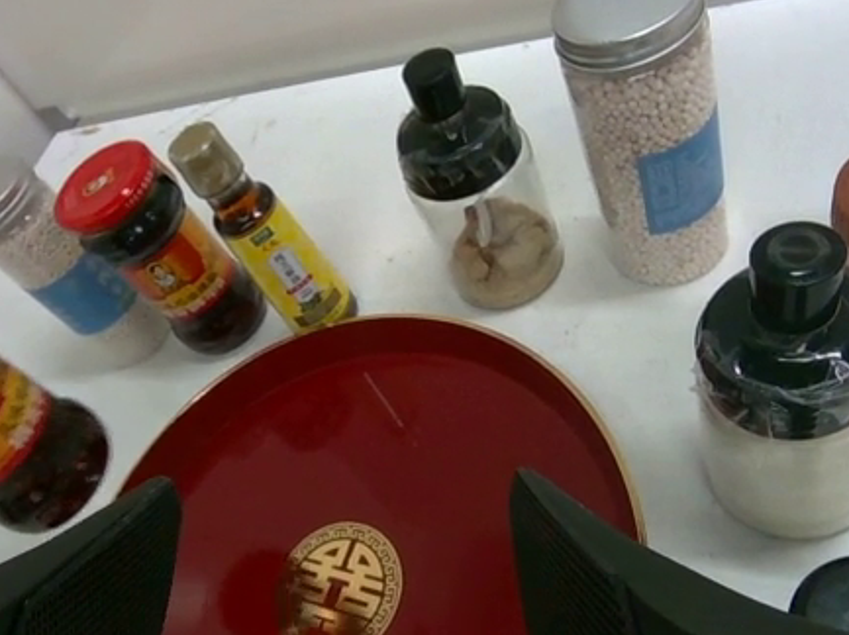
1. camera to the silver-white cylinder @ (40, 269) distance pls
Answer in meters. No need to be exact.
0.47 m
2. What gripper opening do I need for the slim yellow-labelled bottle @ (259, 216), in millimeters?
35 mm
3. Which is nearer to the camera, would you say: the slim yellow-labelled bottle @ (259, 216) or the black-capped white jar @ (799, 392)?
The black-capped white jar
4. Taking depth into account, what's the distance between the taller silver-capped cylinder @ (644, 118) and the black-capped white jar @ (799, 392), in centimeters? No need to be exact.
14 cm
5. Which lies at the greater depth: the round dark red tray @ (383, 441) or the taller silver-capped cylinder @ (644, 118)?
The round dark red tray
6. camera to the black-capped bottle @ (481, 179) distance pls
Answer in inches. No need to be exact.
14 in
